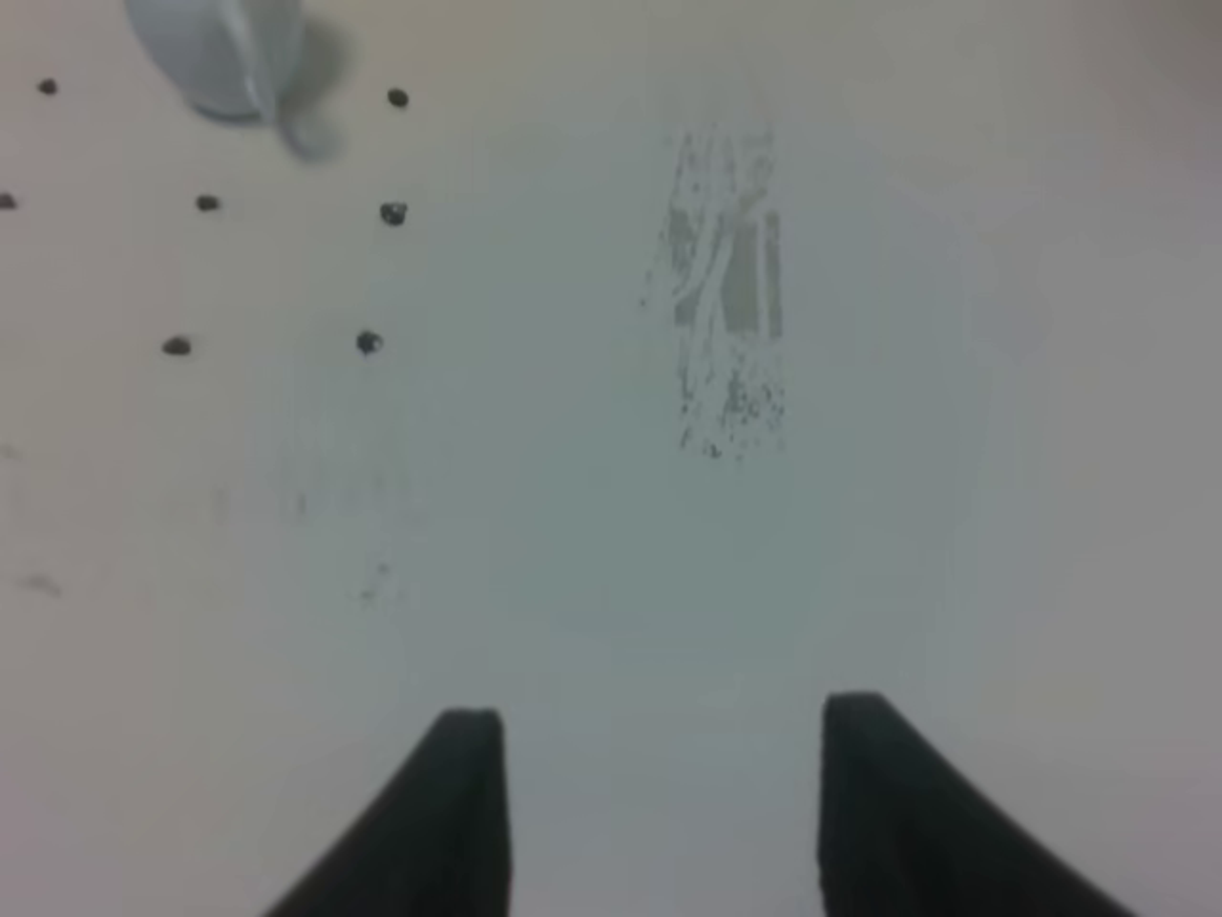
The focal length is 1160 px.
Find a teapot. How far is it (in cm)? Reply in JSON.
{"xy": [226, 50], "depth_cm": 47.2}
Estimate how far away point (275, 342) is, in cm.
45.1
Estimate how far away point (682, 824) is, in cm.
35.3
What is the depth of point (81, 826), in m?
0.355
